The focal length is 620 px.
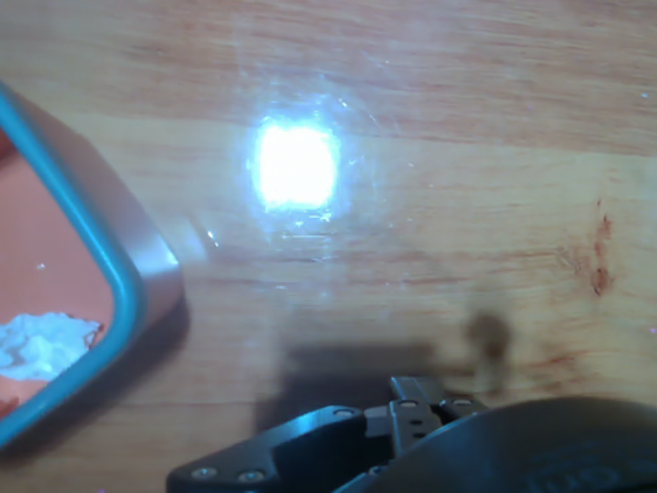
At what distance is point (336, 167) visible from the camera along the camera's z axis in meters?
0.40

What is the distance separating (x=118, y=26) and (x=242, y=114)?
97mm

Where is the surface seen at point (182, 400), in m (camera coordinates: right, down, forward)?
(-0.094, 0.099, 0.397)

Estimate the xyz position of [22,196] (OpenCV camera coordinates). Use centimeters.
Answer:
(-19.3, -3.2, 38.6)

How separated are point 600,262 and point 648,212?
0.145 ft

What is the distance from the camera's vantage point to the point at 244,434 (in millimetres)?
398

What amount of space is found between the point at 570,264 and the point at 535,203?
45 millimetres

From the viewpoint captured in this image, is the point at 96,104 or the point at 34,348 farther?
the point at 96,104

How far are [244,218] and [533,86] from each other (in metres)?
0.20

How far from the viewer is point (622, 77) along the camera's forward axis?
1.335ft

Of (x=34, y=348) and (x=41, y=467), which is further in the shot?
(x=41, y=467)

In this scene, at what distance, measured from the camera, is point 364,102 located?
0.40 meters

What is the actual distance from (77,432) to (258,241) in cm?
16.9

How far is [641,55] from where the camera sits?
407 millimetres

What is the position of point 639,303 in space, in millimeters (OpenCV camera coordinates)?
(201, 37, 408)

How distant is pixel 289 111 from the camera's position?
0.40 meters

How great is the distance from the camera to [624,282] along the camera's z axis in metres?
0.41

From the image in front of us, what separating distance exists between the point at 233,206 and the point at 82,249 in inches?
3.89

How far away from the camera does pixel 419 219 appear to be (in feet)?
1.32

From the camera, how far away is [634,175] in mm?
408
